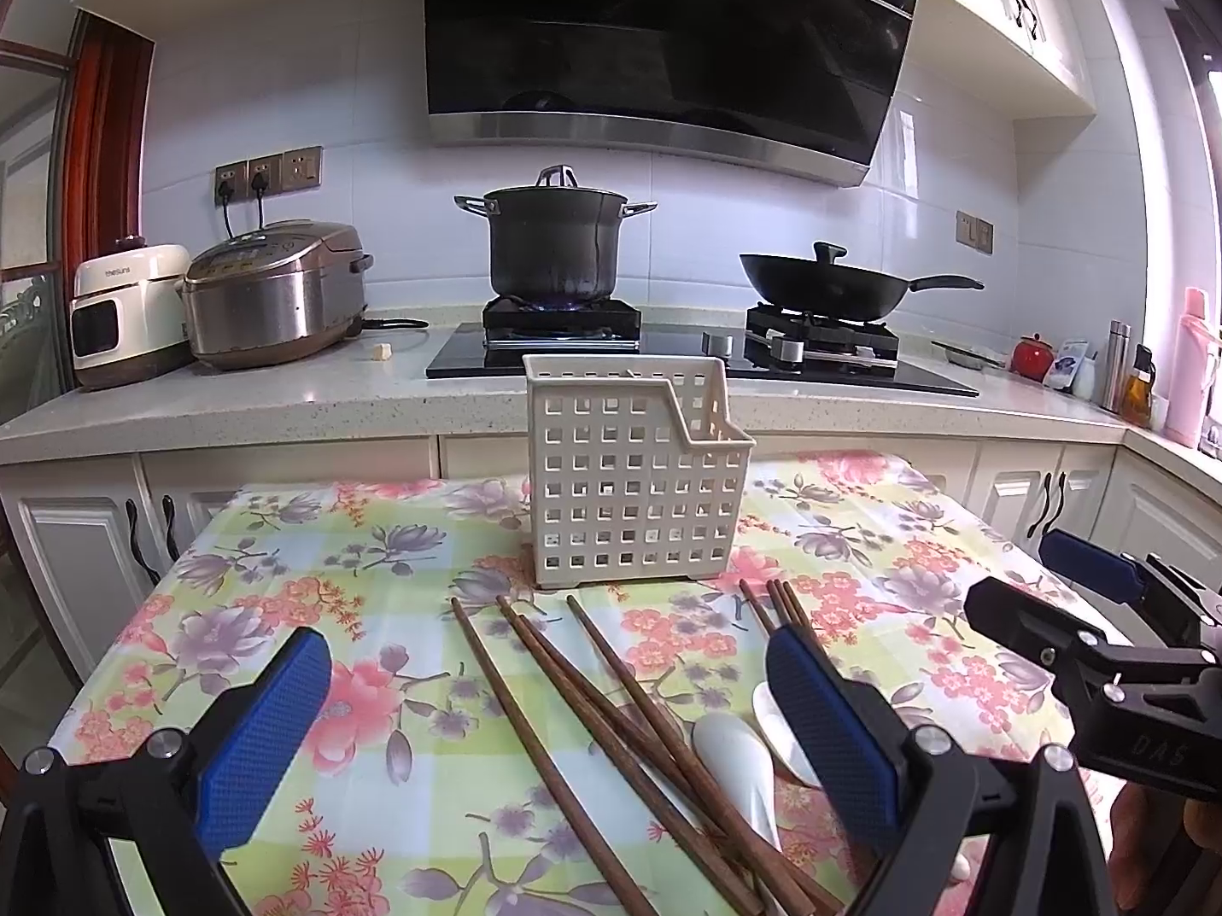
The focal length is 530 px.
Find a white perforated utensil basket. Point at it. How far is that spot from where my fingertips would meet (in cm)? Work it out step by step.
Where the fingertips would meet: pixel (548, 621), depth: about 13.1 cm
White perforated utensil basket: pixel (639, 459), depth: about 32.8 cm
Ahead = object depth - fingertip depth = 32.8 - 13.1 = 19.7 cm
Right of the fingertips: about 5.7 cm
Down from the fingertips: about -5.0 cm
Distance = sqrt(ahead^2 + right^2 + down^2) = sqrt(19.7^2 + 5.7^2 + (-5.0)^2) = 21.1 cm
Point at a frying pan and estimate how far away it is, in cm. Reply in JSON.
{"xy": [805, 286], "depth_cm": 69.6}
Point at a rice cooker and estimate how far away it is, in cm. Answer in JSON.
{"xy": [126, 317], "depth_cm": 60.7}
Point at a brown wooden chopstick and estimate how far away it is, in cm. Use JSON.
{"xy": [634, 902], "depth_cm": 15.6}
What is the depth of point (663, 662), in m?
0.29
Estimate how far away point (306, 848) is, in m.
0.17
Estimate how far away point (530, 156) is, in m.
0.91
